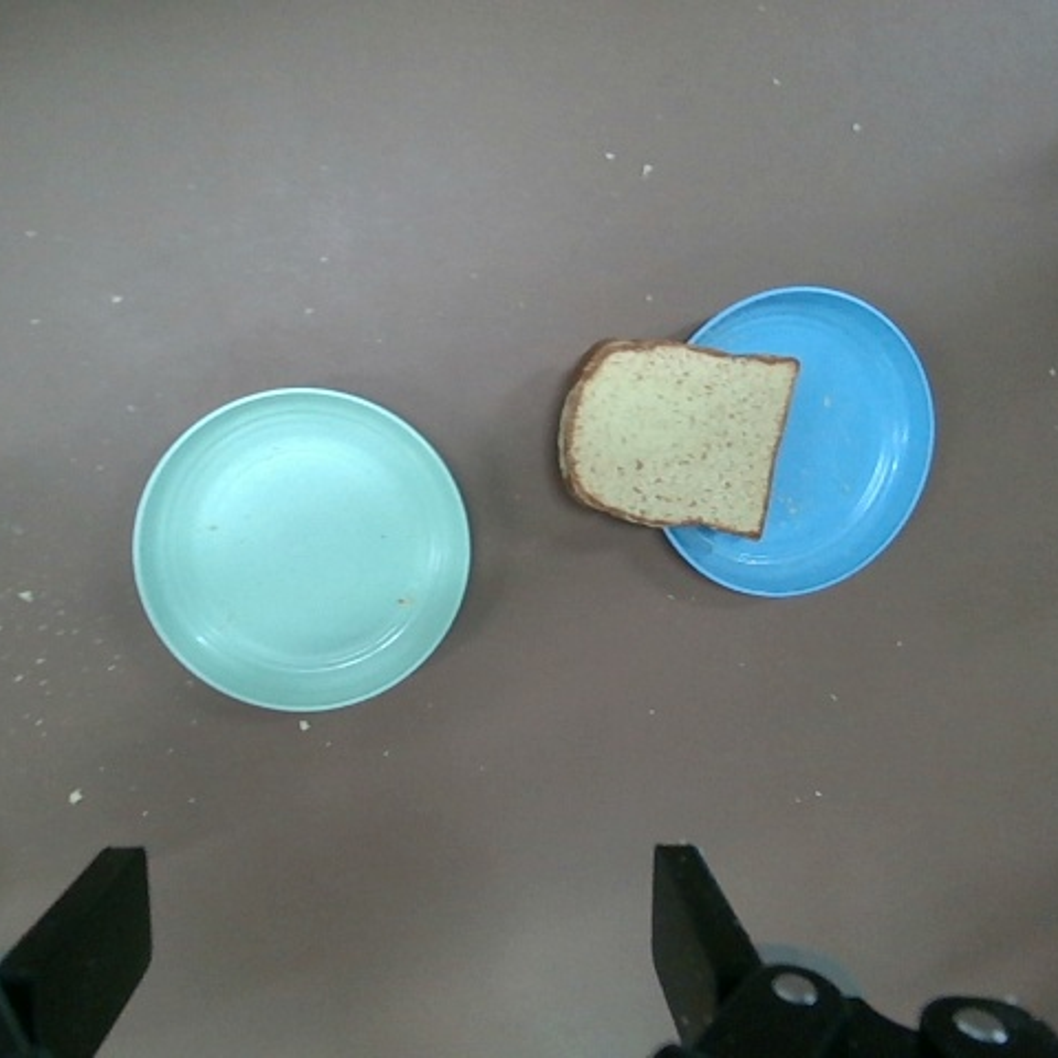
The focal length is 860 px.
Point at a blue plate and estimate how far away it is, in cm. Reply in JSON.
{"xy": [862, 477], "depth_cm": 57.3}
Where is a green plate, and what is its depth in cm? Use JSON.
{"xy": [300, 549], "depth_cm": 52.9}
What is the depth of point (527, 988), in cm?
61.9
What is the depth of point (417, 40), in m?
0.489
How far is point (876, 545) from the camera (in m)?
0.566
